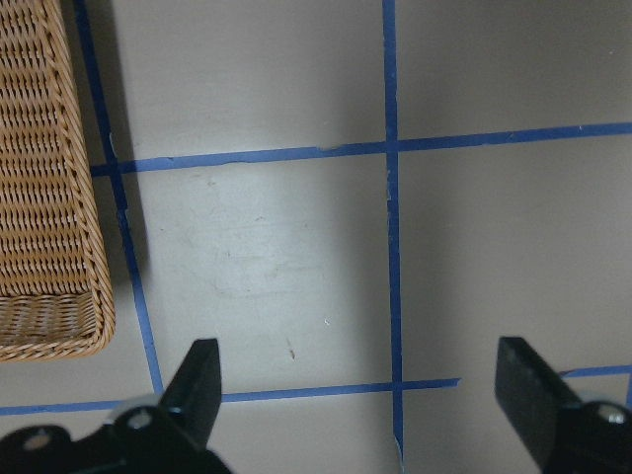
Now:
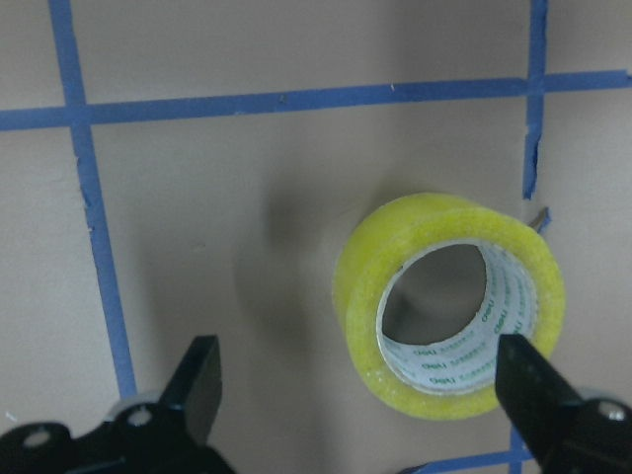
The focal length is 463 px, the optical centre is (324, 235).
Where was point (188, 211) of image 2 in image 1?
[446, 203]
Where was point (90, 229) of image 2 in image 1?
[388, 212]
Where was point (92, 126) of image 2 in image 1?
[399, 152]
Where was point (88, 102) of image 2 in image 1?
[398, 138]
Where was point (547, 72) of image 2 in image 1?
out of view
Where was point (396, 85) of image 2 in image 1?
[582, 126]
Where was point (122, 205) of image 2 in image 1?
[409, 199]
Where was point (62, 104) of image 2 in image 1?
[384, 139]
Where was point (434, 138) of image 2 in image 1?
[602, 158]
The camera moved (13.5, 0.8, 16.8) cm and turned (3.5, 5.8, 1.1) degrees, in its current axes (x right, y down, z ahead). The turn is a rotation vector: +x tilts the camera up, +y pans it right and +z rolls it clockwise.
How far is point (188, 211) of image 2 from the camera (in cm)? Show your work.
In image 1: (446, 203)
Lens distortion: small
Corrected for the turn = (446, 203) rotated by (-3.5, -5.8, -1.1) degrees = (396, 230)
Parallax in x = 396 - 188 = 208 px
Pixels from centre = 396 - 324 = 72 px
Depth = (focal length * move right - pixels from centre * move ahead) / parallax = (463 * 13.5 - 72 * 16.8) / 208 = (6250.5 - 1209.6) / 208 = 5040.9 / 208 = 24.2 cm
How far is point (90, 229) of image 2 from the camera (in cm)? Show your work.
In image 1: (388, 212)
Lens distortion: small
Corrected for the turn = (388, 212) rotated by (-3.5, -5.8, -1.1) degrees = (340, 240)
Parallax in x = 340 - 90 = 250 px
Pixels from centre = 340 - 324 = 16 px
Depth = (focal length * move right - pixels from centre * move ahead) / parallax = (463 * 13.5 - 16 * 16.8) / 250 = (6250.5 - 268.8) / 250 = 5981.7 / 250 = 23.9 cm
